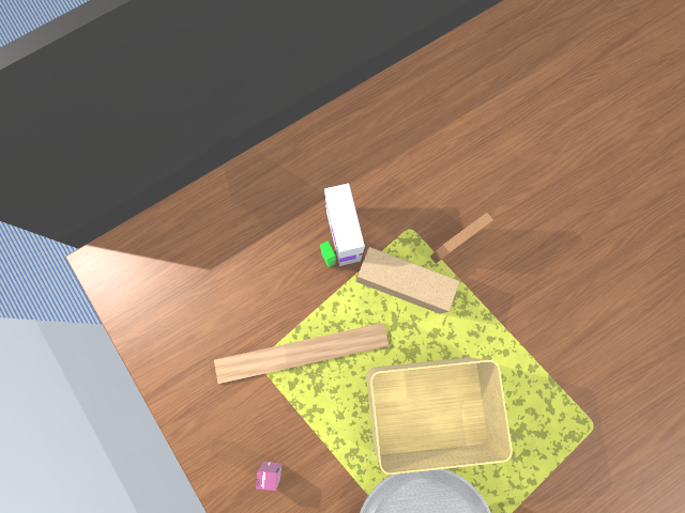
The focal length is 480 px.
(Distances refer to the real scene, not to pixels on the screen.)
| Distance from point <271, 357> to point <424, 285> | 24.0 centimeters |
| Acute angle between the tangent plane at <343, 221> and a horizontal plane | 0° |
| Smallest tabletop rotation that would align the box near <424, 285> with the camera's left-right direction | 21° |
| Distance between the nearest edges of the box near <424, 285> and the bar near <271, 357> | 4.2 centimeters |
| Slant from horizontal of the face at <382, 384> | 0° |
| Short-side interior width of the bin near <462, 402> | 11.8 centimeters |
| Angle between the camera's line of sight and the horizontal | 80° |
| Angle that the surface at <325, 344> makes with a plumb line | 90° |
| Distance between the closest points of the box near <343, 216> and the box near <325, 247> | 0.5 centimeters |
